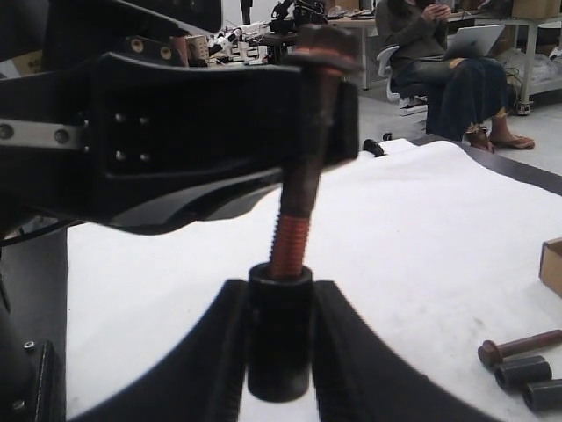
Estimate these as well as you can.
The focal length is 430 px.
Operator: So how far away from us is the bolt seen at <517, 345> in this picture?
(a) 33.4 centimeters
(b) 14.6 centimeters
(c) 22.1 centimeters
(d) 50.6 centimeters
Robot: a
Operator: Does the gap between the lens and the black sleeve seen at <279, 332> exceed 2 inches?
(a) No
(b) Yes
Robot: b
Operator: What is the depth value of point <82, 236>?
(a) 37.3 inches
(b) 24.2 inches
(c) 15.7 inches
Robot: b
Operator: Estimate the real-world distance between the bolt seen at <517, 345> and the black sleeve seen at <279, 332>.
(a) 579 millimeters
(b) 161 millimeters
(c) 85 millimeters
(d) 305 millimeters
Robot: d
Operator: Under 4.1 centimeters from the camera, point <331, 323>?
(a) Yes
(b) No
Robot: b
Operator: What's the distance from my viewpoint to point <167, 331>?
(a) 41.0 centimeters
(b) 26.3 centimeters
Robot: a
